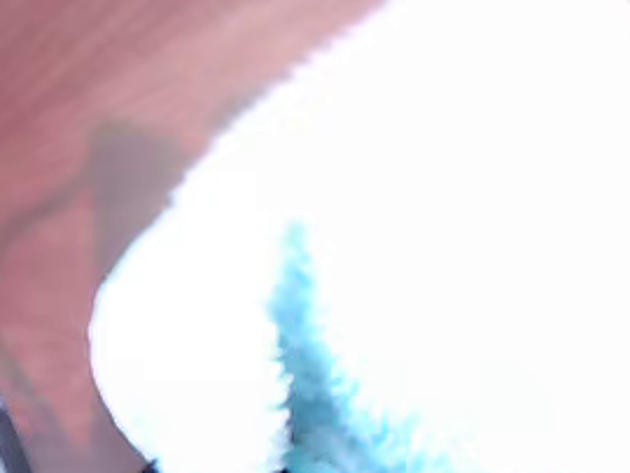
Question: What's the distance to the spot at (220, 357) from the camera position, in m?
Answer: 0.12 m

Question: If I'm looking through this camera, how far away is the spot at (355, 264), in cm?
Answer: 15 cm

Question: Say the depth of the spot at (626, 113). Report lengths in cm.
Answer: 13 cm

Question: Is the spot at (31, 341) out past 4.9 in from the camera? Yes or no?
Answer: yes

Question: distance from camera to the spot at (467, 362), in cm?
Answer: 14 cm

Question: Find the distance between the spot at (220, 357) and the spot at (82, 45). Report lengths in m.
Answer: 0.11 m

